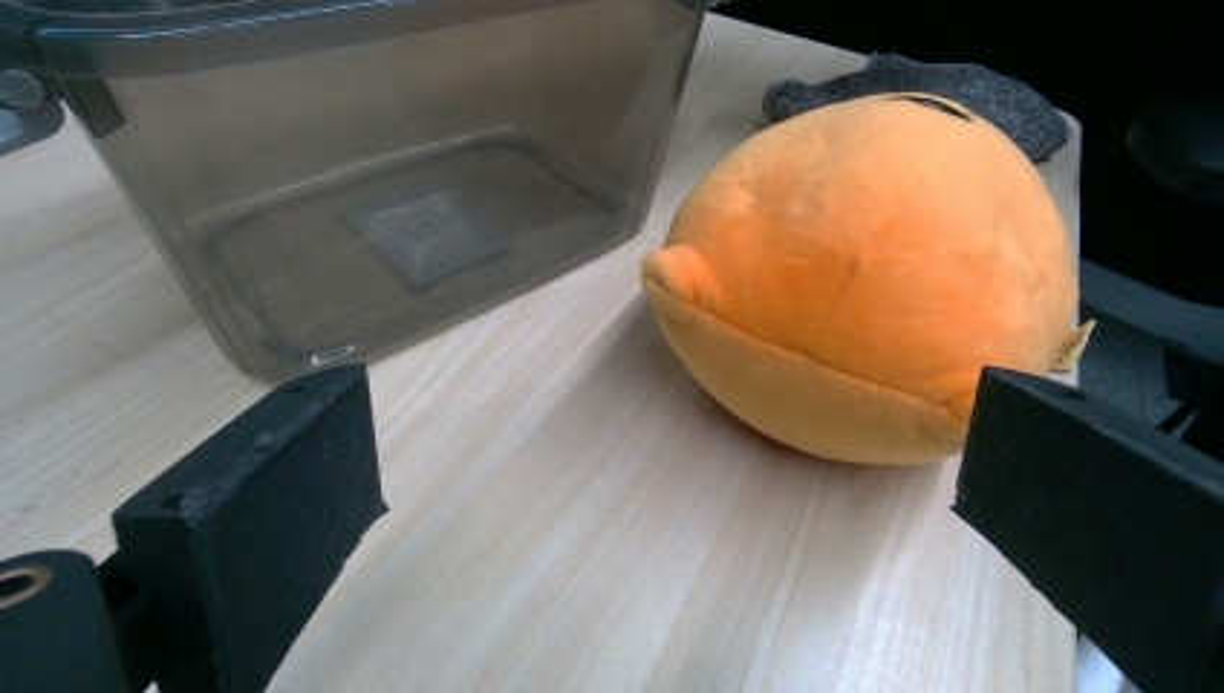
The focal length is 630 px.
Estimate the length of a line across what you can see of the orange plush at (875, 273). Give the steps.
Real span: about 12.1 cm
Edge pixels: (724, 406), (1018, 150)
Span in the image = sqrt((1018 - 724)^2 + (406 - 150)^2) = 390 px
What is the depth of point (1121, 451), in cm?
6.7
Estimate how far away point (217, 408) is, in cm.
21.6
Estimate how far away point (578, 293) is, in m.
0.27
